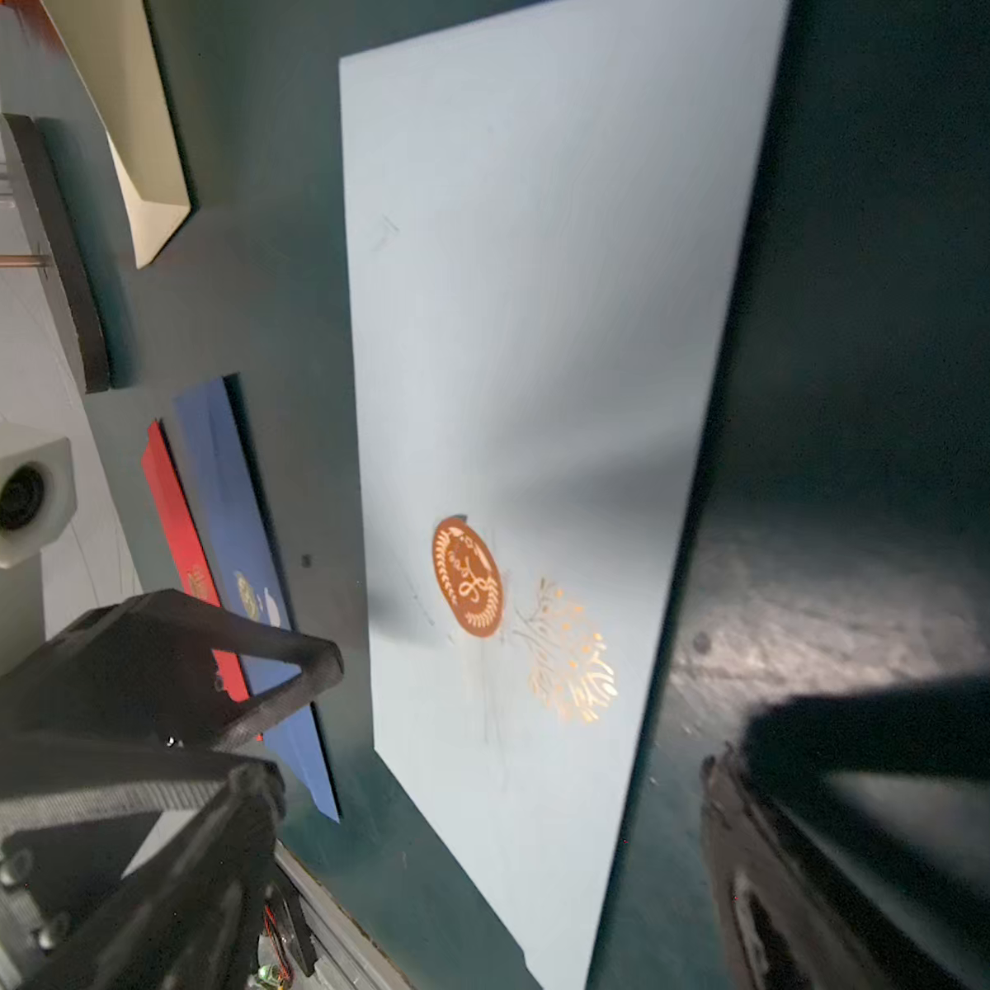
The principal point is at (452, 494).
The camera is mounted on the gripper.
Operator: Give the position of the round copper-coloured seal in the camera frame (x right, y down, z forward), in centimetres.
Robot: -0.3, 1.9, 14.9
